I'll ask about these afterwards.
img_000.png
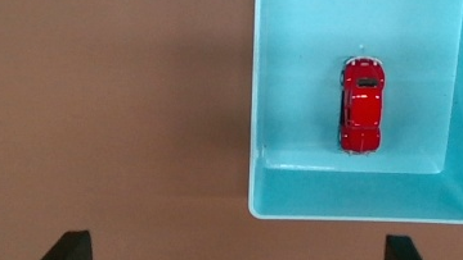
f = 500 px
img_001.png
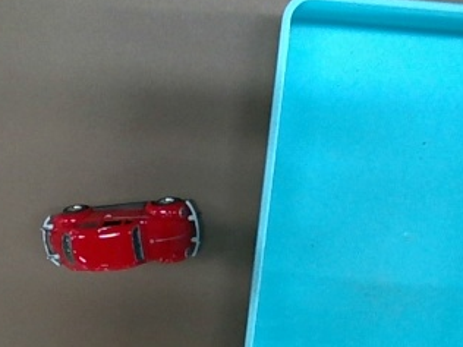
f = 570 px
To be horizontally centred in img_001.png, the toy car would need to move right.
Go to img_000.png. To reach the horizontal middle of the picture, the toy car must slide left.
